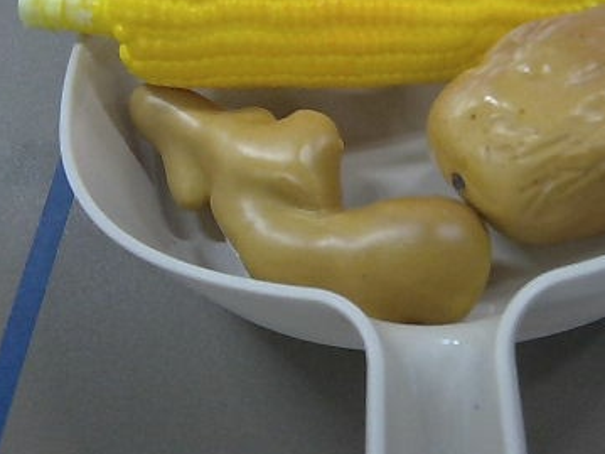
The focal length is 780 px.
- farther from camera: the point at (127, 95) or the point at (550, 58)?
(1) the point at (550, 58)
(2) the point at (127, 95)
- (2) the point at (127, 95)
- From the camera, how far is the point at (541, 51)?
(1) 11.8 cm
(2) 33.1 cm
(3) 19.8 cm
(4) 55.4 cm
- (3) 19.8 cm
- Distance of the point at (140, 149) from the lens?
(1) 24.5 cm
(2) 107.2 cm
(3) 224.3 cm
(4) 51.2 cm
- (1) 24.5 cm
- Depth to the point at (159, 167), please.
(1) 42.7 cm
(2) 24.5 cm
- (2) 24.5 cm
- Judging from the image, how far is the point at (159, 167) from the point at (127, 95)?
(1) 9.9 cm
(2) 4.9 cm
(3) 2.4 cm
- (3) 2.4 cm
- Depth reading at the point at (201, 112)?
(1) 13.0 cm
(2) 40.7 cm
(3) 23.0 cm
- (3) 23.0 cm
